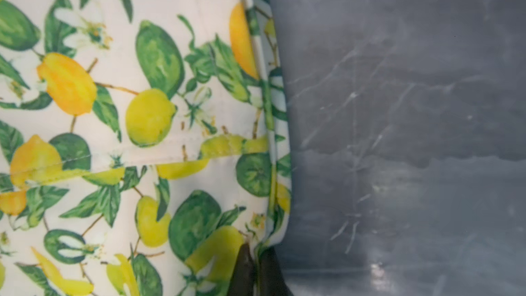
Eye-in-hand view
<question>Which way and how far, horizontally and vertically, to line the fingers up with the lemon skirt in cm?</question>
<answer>Move 6.0 cm to the left and 3.4 cm up.</answer>
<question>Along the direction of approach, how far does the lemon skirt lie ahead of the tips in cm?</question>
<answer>Looks like 2.3 cm.</answer>
